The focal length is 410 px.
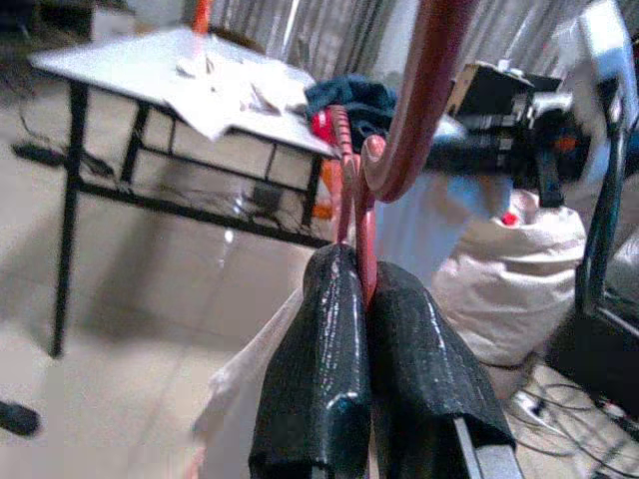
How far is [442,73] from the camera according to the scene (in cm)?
5.5

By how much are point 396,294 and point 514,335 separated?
909mm

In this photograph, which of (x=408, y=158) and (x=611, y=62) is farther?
(x=611, y=62)

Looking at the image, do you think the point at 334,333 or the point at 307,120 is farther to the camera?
the point at 307,120

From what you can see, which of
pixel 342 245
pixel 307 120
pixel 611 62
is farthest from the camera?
pixel 307 120

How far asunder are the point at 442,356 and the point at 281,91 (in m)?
1.06

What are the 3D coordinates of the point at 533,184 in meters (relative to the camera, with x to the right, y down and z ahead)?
(0.128, -0.035, 0.245)

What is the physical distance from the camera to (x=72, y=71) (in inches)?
28.50

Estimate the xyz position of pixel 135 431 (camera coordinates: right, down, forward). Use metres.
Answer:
(-0.433, 0.439, 0.923)

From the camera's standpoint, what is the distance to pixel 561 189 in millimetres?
234

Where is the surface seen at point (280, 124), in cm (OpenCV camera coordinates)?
(-9.6, -25.8, 89.5)

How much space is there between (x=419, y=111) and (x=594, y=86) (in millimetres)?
195

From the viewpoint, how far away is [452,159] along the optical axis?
25.1 centimetres

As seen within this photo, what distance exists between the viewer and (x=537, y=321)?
86.1 centimetres

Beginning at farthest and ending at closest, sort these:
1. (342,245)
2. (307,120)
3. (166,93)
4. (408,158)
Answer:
(307,120) → (166,93) → (342,245) → (408,158)

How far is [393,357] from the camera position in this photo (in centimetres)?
6.3

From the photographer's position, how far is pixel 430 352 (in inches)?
2.44

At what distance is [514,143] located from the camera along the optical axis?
9.53 inches

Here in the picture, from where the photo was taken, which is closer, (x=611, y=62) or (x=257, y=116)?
(x=611, y=62)

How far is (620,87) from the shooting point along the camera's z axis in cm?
19.3

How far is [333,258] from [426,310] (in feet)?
0.07

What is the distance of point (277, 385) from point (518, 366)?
3.336 feet
